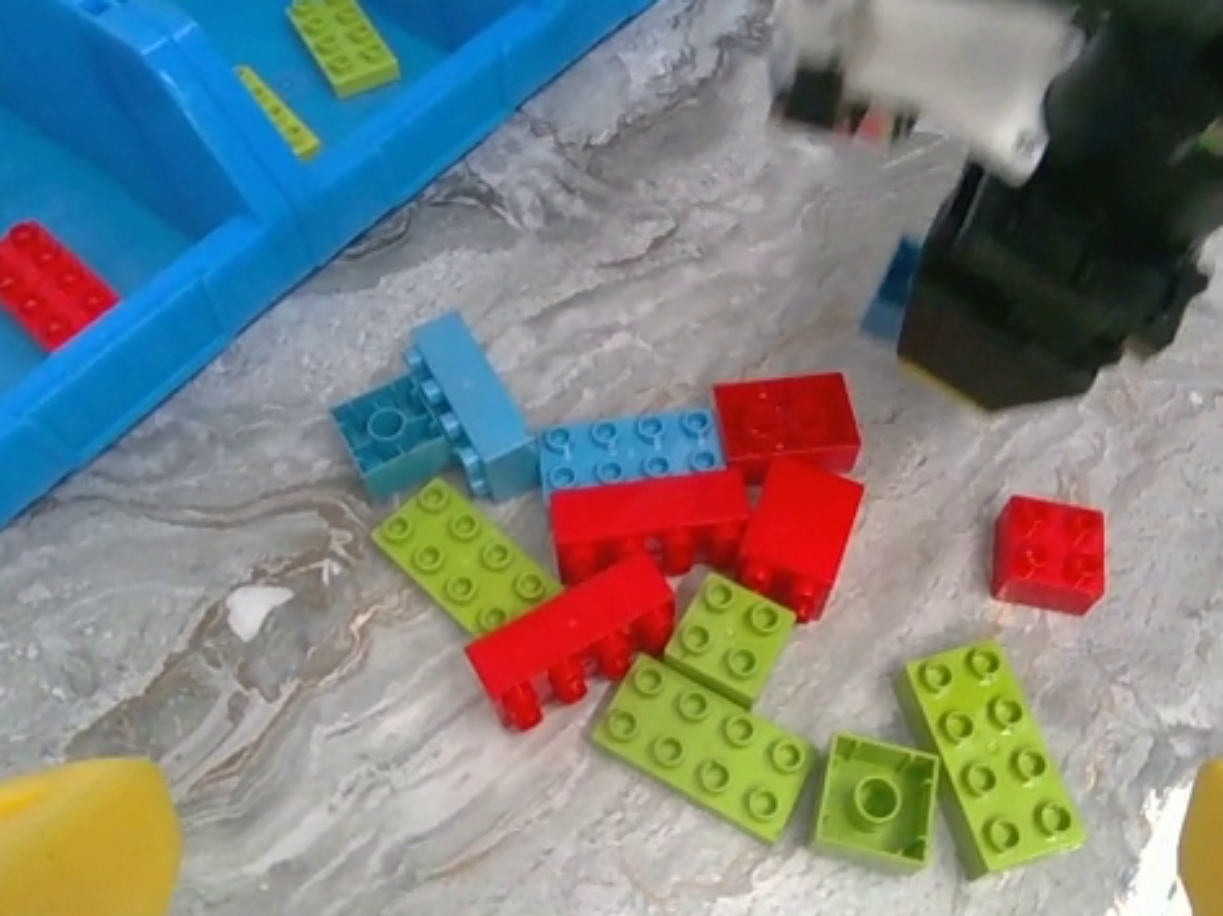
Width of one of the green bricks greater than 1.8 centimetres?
yes
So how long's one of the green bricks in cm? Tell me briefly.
About 6.4 centimetres.
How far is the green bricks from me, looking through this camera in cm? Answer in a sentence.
Its depth is about 31.0 centimetres.
